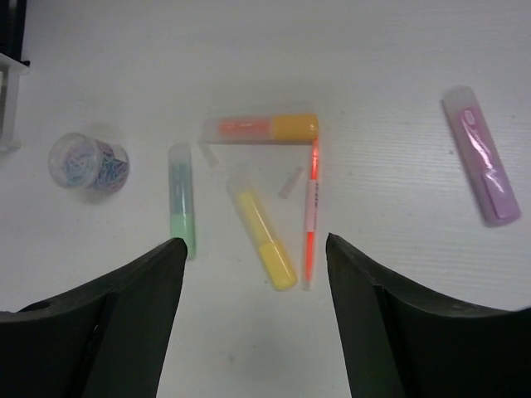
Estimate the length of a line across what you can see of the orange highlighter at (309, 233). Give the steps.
Real size ≈ 14.1 cm
Edges: (306, 289), (316, 139)
Size in pixels = sqrt((316 - 306)^2 + (289 - 139)^2) = 150 px
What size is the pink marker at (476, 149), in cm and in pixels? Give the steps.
Real size ≈ 12.2 cm
Edges: (453, 88), (506, 224)
Size in pixels = sqrt((506 - 453)^2 + (224 - 88)^2) = 146 px
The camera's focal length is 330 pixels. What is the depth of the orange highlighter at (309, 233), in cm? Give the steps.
Depth = focal length * real size / size in pixels = 330 * 14.1 / 150 = 31.0 cm
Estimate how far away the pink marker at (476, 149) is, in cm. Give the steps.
Depth = focal length * real size / size in pixels = 330 * 12.2 / 146 = 27.6 cm
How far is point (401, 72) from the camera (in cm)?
30.0
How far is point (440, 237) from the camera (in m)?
0.278
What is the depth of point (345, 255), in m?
0.113
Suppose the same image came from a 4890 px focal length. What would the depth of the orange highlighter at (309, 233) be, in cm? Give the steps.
Depth = focal length * real size / size in pixels = 4890 * 14.1 / 150 = 459.7 cm
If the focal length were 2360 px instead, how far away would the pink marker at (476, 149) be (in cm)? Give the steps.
Depth = focal length * real size / size in pixels = 2360 * 12.2 / 146 = 197.2 cm
